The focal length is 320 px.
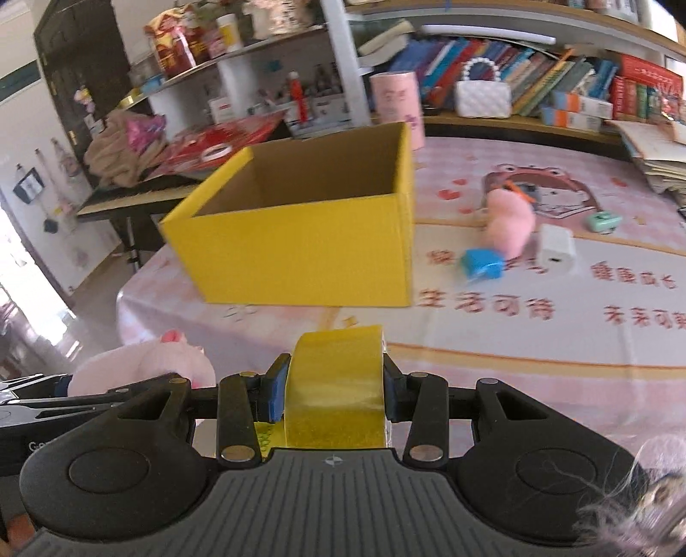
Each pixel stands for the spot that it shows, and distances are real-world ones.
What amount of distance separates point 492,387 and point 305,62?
112.0 cm

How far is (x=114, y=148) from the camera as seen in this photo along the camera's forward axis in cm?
93.4

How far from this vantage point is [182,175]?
2.203ft

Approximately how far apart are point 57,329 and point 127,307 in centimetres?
220.1

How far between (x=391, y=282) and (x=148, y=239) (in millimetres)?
1984

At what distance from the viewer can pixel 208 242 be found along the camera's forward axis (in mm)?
302

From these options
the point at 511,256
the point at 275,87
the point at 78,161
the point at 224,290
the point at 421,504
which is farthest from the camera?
the point at 78,161

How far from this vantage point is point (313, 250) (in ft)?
0.911

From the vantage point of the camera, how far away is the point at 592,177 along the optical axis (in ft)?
1.342

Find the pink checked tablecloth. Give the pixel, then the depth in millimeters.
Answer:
[492,342], 248 millimeters

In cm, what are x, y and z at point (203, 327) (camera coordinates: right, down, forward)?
(-14.8, 5.0, 34.8)

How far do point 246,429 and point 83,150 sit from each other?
2.660 meters

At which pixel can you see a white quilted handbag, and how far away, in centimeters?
[482,97], 55.0 centimeters

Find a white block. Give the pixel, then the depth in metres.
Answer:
(555, 248), 0.274 metres

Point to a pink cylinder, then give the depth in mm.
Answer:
(396, 100), 525 mm

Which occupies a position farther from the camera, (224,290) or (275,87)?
(275,87)

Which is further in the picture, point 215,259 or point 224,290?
point 224,290

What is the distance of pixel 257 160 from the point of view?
45.3cm

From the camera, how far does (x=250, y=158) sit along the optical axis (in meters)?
0.448

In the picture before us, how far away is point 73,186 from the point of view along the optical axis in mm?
1799

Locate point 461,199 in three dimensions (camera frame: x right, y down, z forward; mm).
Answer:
(186, -121, 422)
